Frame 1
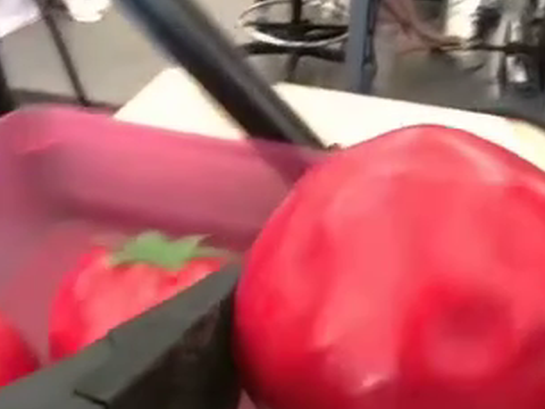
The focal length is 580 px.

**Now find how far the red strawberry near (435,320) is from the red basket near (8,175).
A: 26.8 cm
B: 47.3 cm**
A

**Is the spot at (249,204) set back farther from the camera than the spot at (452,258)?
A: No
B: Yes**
B

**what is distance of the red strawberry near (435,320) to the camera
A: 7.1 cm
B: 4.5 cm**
A

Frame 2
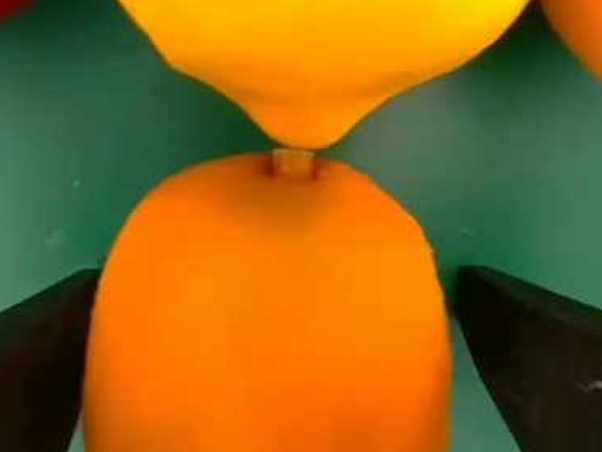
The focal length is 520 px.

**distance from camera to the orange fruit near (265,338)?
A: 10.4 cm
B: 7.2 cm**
B

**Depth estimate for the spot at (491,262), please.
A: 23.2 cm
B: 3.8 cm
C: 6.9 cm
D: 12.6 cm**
D

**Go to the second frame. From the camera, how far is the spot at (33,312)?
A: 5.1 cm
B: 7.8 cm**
B

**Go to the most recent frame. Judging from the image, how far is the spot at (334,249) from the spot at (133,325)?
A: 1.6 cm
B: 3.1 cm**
B

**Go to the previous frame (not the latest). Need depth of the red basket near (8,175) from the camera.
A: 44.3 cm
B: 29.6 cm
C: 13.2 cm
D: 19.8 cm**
B

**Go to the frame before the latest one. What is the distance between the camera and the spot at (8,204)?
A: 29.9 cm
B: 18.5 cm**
A

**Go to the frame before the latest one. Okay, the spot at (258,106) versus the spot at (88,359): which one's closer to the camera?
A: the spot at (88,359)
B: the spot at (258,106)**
A

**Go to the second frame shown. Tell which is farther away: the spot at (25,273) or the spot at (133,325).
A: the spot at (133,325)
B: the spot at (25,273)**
B

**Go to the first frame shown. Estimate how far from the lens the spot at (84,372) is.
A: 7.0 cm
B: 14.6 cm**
A

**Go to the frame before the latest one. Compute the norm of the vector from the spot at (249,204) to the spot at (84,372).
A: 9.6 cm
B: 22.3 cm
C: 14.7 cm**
B

